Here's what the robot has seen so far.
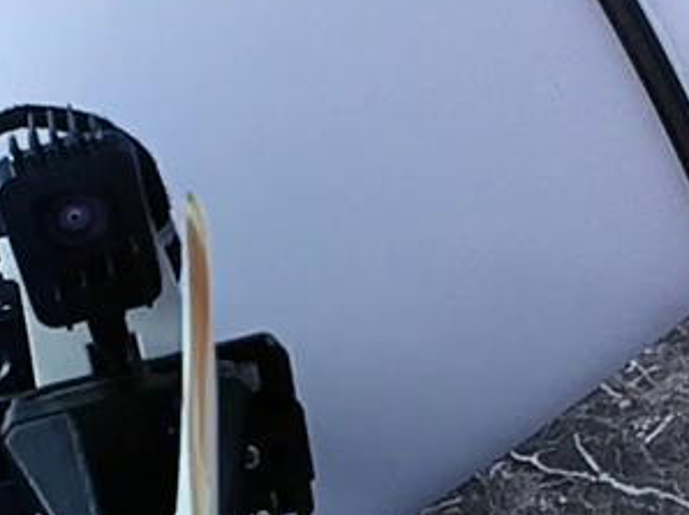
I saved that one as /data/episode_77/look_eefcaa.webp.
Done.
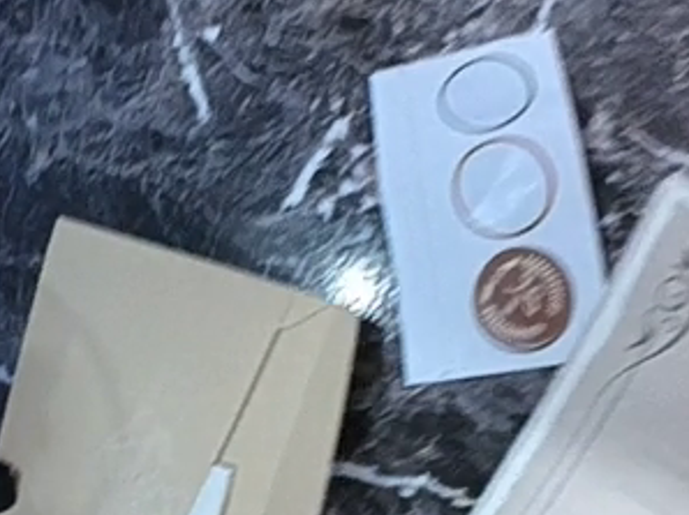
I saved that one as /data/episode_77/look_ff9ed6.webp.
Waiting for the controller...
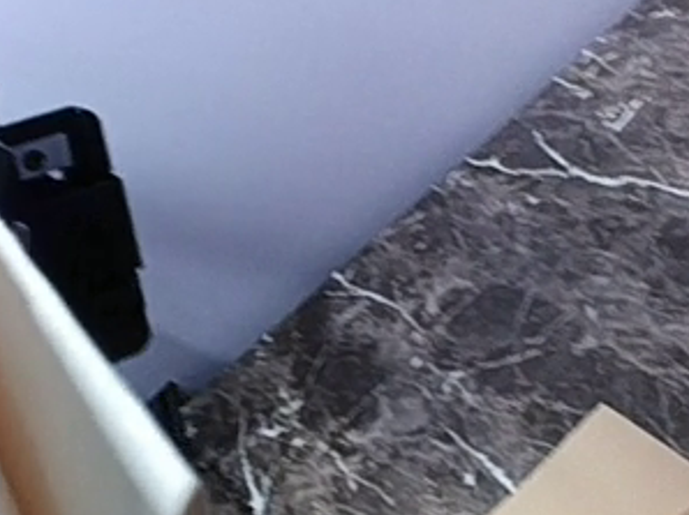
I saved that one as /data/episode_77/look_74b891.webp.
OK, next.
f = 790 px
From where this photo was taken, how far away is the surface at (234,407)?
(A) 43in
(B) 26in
(B) 26in
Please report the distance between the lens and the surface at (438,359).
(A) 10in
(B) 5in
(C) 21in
(C) 21in
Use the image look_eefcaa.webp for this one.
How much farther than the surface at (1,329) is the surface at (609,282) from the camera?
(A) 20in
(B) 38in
(A) 20in
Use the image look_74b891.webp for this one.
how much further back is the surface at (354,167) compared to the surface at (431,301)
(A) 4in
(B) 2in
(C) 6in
(C) 6in
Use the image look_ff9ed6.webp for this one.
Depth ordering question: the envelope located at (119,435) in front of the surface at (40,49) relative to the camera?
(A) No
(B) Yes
(B) Yes
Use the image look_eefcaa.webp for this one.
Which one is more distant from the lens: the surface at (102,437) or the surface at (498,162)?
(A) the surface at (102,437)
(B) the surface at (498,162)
(B) the surface at (498,162)
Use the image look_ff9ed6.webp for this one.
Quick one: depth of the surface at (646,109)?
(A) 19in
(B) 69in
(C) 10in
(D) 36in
(C) 10in
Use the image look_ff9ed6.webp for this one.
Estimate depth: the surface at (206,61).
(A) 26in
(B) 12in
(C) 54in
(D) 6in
(B) 12in
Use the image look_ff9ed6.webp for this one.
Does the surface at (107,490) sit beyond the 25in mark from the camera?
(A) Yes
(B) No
(B) No
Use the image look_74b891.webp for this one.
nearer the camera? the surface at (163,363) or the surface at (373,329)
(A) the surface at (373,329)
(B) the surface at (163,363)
(A) the surface at (373,329)
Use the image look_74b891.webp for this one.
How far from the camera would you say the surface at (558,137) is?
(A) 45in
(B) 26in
(B) 26in
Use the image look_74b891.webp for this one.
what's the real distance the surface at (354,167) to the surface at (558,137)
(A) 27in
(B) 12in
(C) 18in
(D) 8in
(D) 8in
